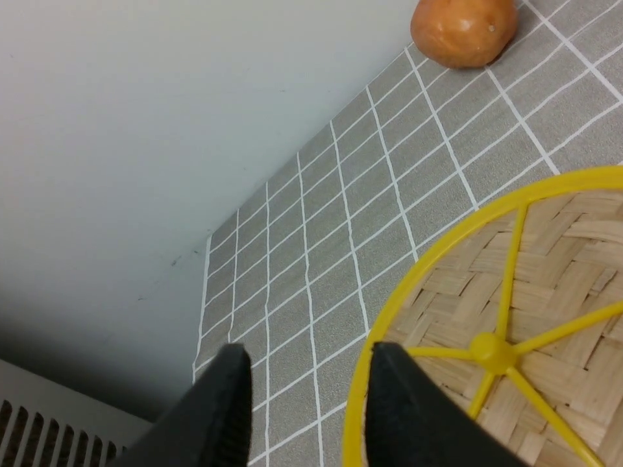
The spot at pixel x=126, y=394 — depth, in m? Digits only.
0.805

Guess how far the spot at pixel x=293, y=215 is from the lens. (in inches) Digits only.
20.4

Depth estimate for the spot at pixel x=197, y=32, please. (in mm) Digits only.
502

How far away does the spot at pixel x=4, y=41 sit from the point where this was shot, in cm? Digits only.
49.3

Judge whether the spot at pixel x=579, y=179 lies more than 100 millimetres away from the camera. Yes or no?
yes

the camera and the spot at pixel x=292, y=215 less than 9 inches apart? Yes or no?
no

